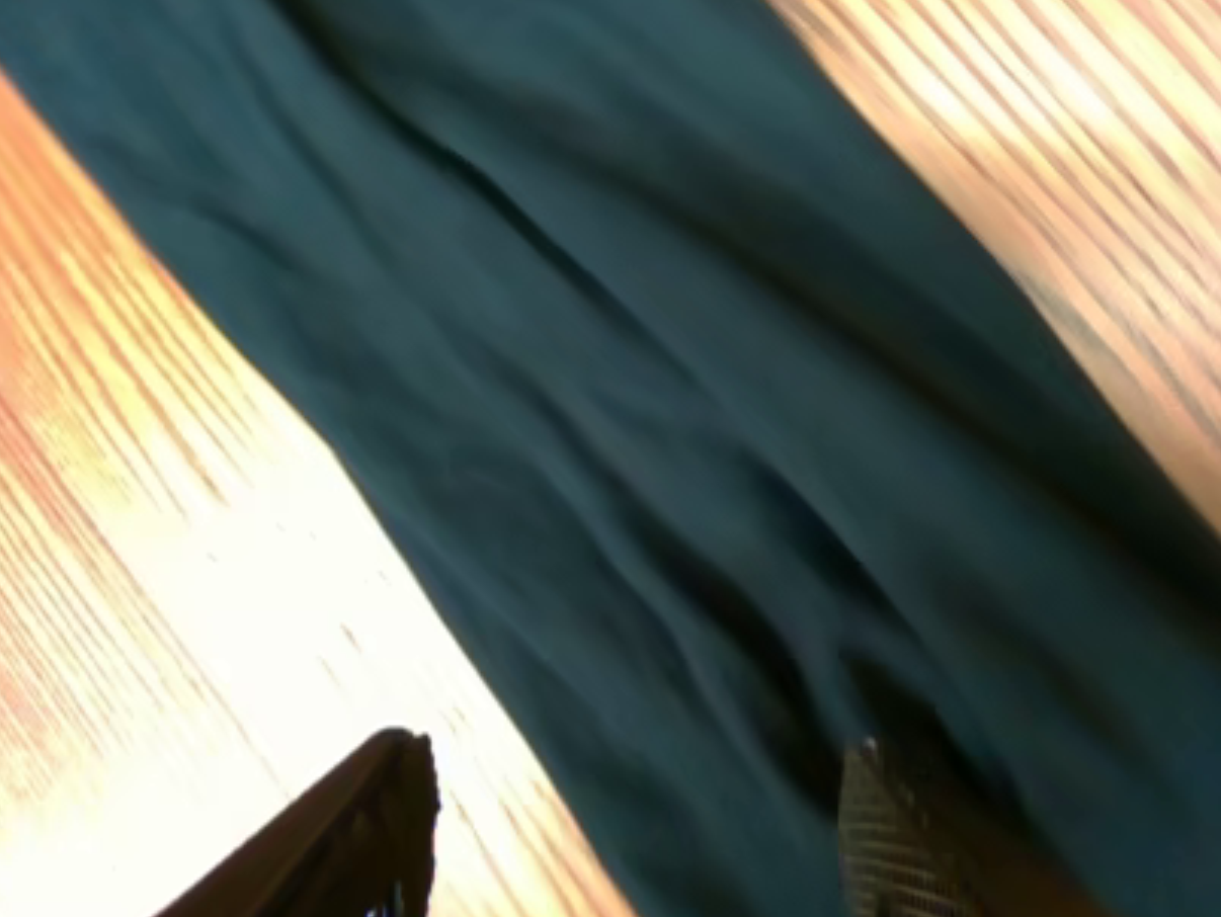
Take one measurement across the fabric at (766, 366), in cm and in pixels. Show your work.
Actual size ≈ 12.6 cm
Edges: (451, 623), (948, 219)
Size in the image = √((948 - 451)² + (623 - 219)²) = 640 px
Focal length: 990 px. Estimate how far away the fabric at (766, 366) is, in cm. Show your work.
Depth = focal length · actual size / size in the image = 990 · 12.6 / 640 = 19.5 cm
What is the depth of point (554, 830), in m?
0.206
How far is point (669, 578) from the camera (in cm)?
19.2
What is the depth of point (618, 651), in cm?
19.7
